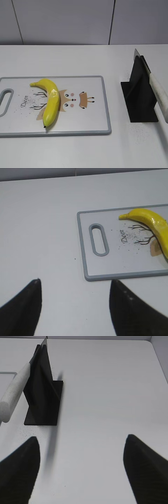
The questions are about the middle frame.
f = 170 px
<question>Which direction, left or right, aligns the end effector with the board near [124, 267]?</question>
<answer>right</answer>
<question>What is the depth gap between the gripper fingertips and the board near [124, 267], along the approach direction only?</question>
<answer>0.244 metres</answer>
